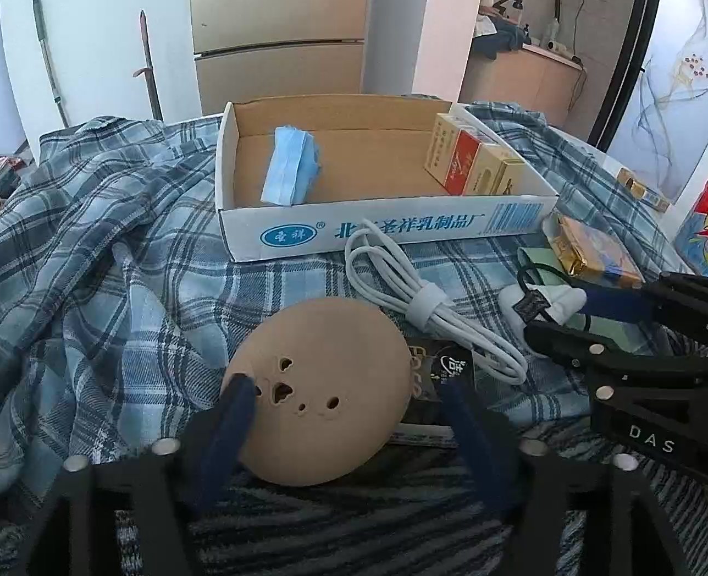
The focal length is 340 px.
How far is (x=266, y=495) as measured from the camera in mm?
98

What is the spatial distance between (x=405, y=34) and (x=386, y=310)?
1.338 metres

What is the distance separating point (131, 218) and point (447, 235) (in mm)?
219

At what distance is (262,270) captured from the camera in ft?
0.623

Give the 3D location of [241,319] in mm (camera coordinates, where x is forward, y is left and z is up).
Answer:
(165, 57, -16)

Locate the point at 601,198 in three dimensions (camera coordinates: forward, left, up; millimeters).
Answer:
(278, -261, 95)

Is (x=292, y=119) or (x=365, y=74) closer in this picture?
(x=292, y=119)

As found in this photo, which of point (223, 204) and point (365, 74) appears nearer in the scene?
point (223, 204)

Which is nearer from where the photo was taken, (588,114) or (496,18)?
(496,18)

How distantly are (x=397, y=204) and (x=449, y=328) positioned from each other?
7.7cm

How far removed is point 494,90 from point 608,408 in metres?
1.555

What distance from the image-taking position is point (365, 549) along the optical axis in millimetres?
86

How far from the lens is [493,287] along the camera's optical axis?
200 millimetres

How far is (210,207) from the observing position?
229 mm

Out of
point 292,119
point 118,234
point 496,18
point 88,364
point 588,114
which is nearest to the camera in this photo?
point 88,364

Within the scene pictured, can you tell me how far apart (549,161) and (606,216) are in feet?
0.322

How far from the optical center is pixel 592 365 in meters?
0.114

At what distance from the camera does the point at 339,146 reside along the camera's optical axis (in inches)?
11.84

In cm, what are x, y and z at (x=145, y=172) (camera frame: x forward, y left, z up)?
(24.6, 18.5, 10.3)

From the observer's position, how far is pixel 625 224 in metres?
0.255

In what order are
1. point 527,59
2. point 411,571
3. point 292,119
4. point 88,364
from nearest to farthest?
point 411,571, point 88,364, point 292,119, point 527,59

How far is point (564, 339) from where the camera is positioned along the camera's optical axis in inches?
5.52

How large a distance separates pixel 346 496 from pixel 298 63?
3.543ft
